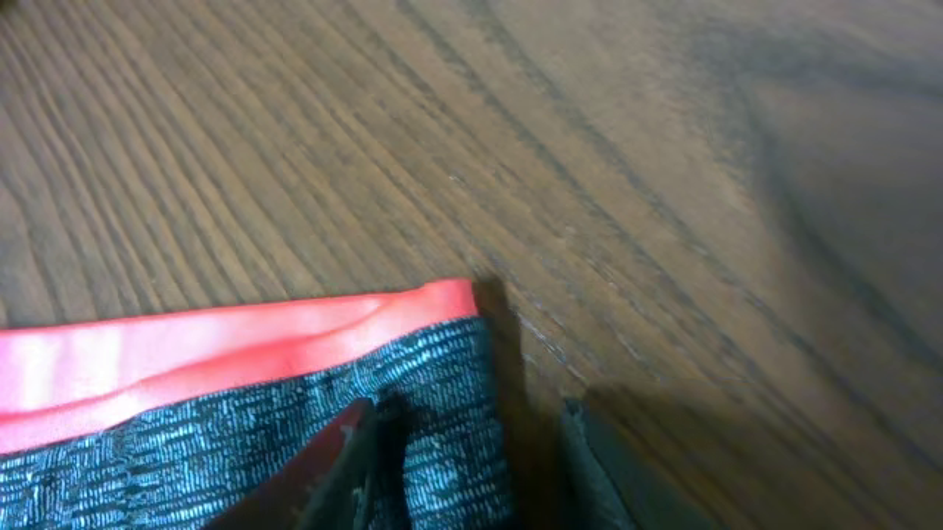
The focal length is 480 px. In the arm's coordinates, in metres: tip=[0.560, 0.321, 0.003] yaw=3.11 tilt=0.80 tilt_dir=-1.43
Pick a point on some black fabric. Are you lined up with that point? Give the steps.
Black fabric: pixel (155, 473)
Spot straight below the gripper: (466, 438)
Offset right in the image ≈ -0.068 m
Offset up in the image ≈ -0.008 m
Image right, in the arm's axes = (cos(yaw), sin(yaw)) = (cos(3.11), sin(3.11)) = (-1.000, 0.032)
Image up, in the arm's axes = (-sin(yaw), cos(yaw)) = (-0.032, -1.000)
Move = offset right × image right + offset up × image up = -0.068 × (-1.000, 0.032) + (-0.008) × (-0.032, -1.000) = (0.068, 0.006) m
Goal = tip + move = (0.560, 0.321) + (0.068, 0.006) = (0.628, 0.327) m
Length of the move = √(0.068² + 0.006²) = 0.068 m
Lined up (within 0.02 m)? 0.068 ≥ 0.02, so no
